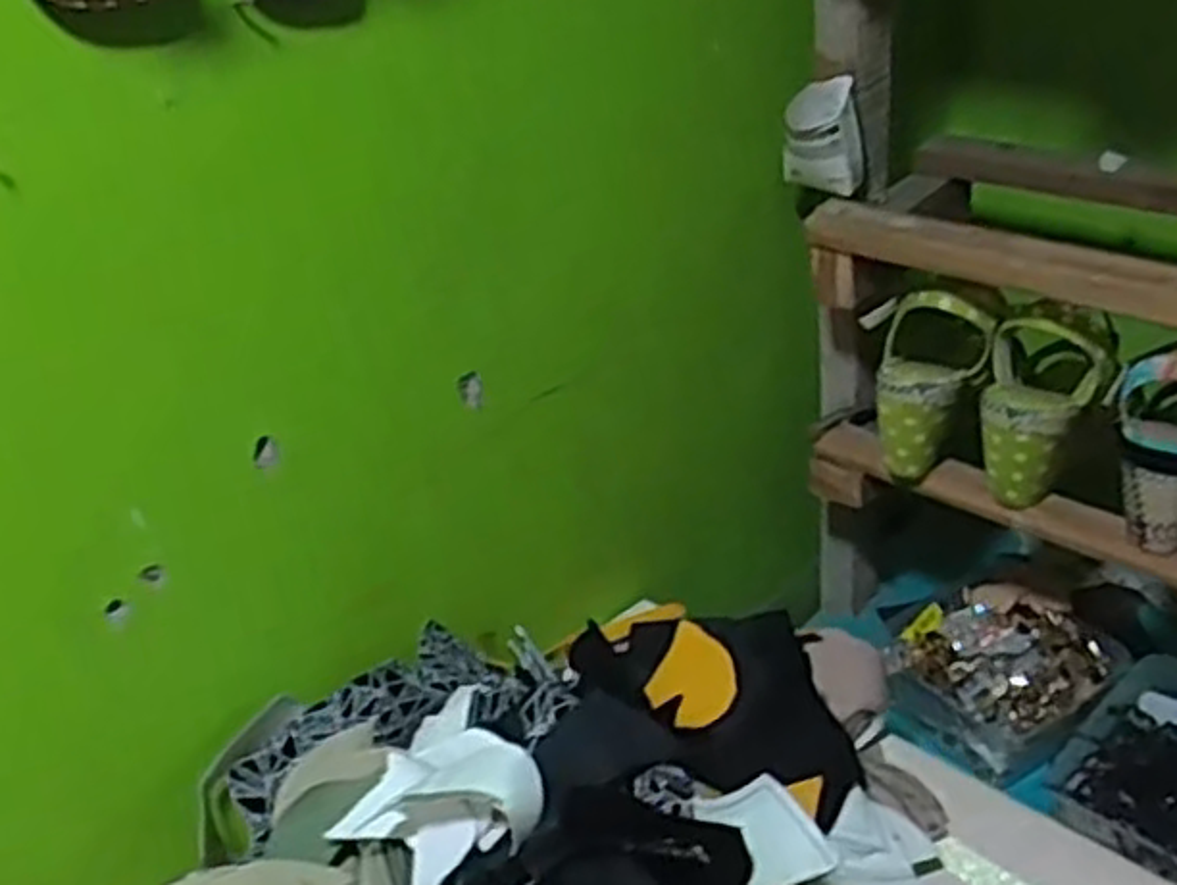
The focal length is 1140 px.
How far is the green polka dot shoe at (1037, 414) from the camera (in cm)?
82.5
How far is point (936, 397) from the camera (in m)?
0.832
